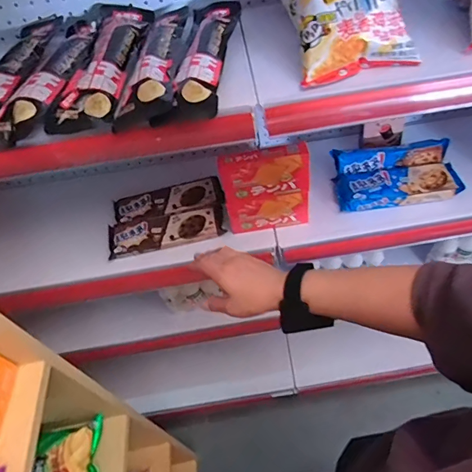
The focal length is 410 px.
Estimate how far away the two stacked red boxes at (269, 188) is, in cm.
70.2
